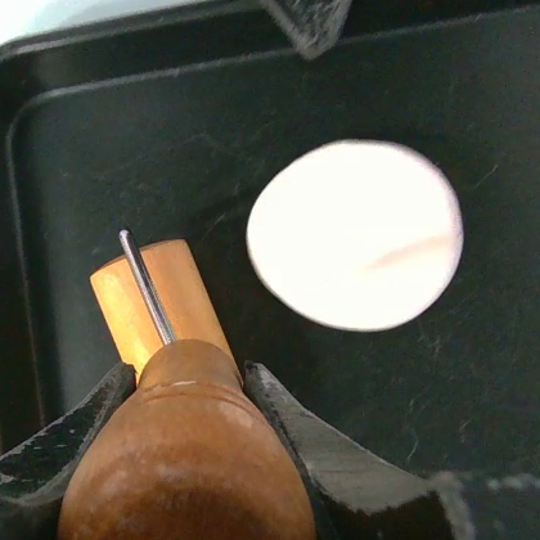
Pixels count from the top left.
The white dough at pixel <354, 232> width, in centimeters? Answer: 7.9 cm
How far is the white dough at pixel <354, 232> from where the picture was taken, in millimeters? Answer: 212 mm
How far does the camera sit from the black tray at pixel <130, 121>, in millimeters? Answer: 232 mm
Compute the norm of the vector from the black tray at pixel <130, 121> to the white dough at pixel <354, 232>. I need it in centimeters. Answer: 10.3 cm
